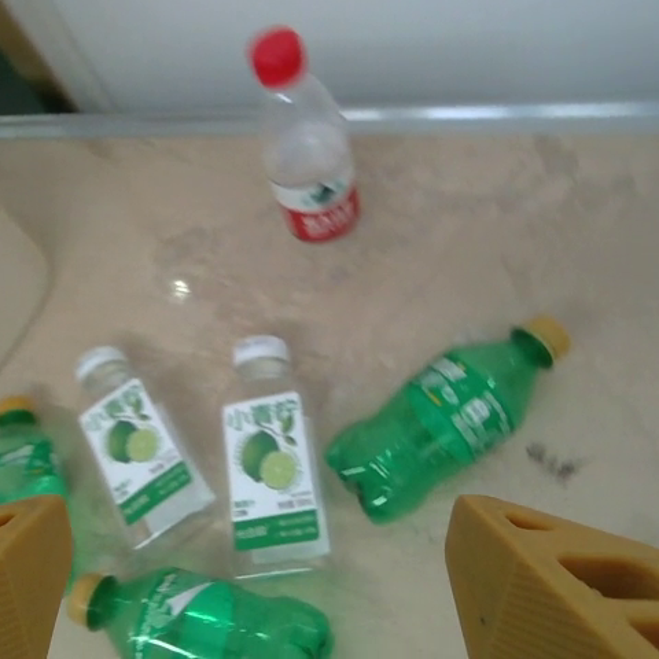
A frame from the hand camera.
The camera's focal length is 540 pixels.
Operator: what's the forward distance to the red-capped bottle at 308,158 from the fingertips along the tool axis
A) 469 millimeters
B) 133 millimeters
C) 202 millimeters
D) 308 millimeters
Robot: D)
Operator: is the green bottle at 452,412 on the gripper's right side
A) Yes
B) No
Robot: A)
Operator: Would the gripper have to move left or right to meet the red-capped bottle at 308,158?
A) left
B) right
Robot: B)
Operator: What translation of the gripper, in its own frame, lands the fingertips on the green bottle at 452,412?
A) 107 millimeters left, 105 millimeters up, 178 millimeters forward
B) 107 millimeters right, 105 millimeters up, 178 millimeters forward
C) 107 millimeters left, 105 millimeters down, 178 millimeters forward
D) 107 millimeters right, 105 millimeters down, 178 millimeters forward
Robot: D)
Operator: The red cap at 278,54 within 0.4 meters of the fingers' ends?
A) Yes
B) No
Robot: A)
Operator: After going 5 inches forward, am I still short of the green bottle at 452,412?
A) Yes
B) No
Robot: A)
